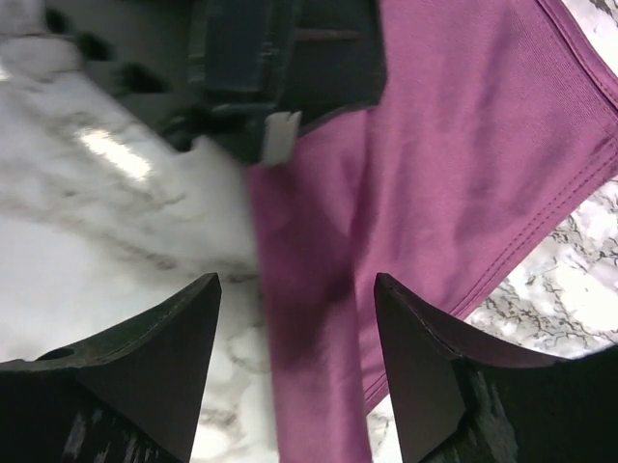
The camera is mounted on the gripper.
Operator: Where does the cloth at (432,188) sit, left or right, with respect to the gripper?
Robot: I'd say right.
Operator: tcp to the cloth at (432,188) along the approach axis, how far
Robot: 4.6 centimeters.
